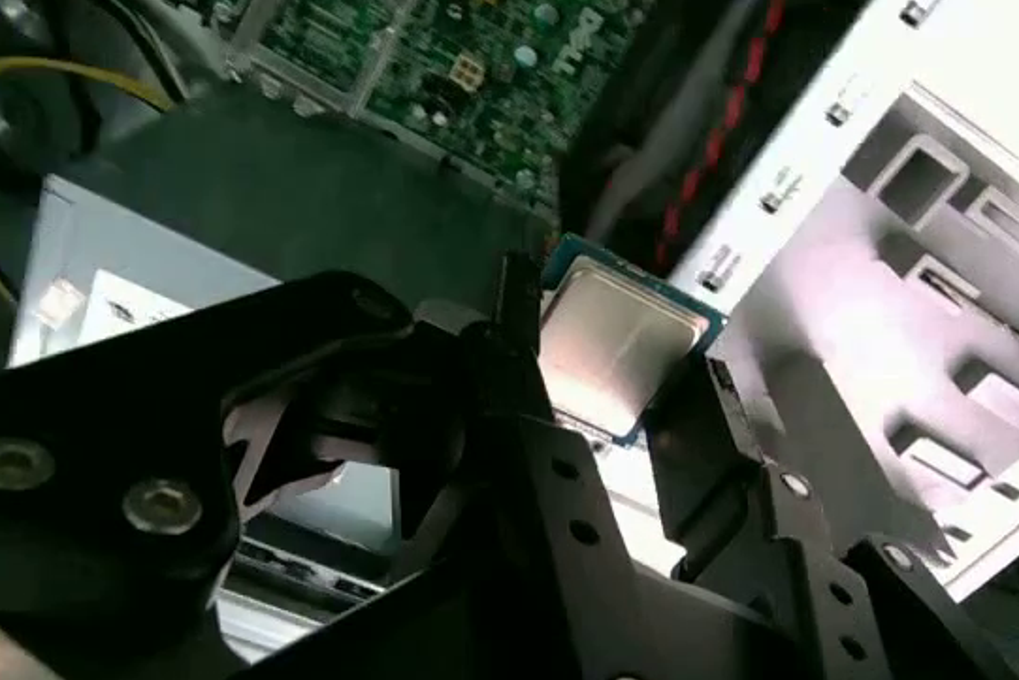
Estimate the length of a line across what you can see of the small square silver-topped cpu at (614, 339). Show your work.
True size ≈ 3.1 cm
Opposite edges: (573, 417), (643, 286)
Size in pixels = √((643 - 573)² + (417 - 286)²) = 149 px
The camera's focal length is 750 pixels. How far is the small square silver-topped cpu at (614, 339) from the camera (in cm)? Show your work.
Depth = focal length · true size / size in pixels = 750 · 3.1 / 149 = 15.6 cm
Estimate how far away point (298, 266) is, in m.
0.202
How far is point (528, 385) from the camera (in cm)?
10.8
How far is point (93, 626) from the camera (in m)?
0.061
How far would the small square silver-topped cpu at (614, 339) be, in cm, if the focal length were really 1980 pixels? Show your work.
Depth = focal length · true size / size in pixels = 1980 · 3.1 / 149 = 41.2 cm
